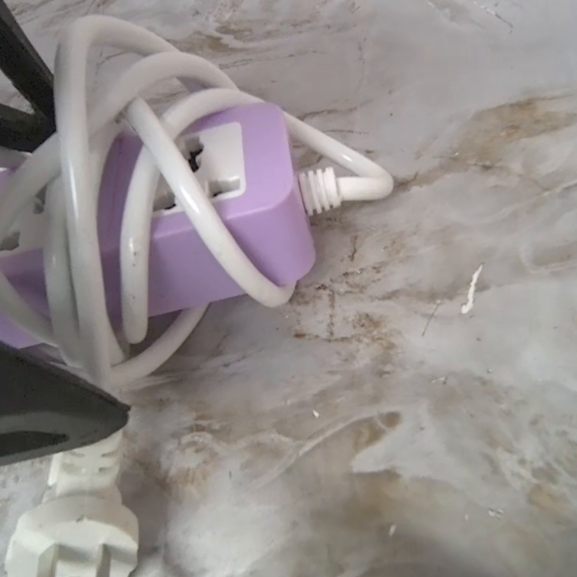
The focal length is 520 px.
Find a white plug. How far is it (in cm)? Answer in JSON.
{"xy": [73, 545], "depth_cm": 13.6}
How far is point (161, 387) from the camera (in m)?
0.183
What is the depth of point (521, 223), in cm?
18.0
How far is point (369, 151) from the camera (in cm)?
21.2
